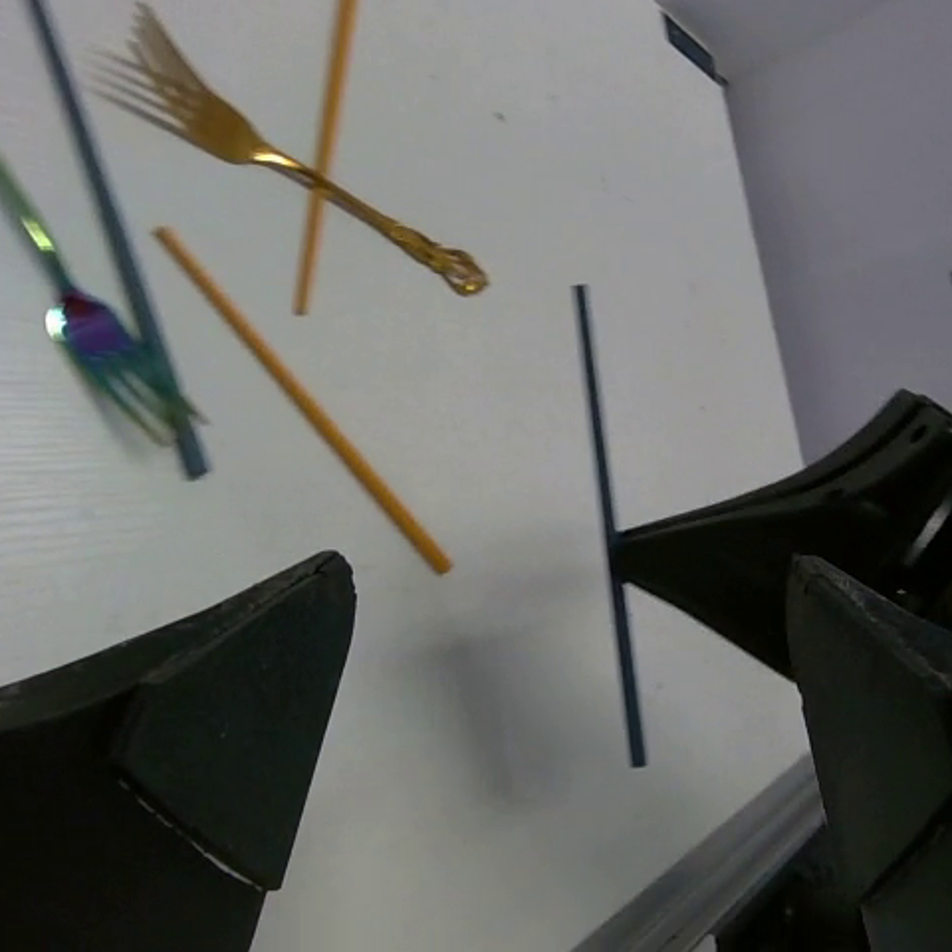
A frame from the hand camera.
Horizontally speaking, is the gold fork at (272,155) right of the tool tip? No.
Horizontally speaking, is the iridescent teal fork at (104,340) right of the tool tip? No.
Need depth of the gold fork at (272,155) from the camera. Roughly 345 mm.
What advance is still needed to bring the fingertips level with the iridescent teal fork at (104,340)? Roughly 127 mm.
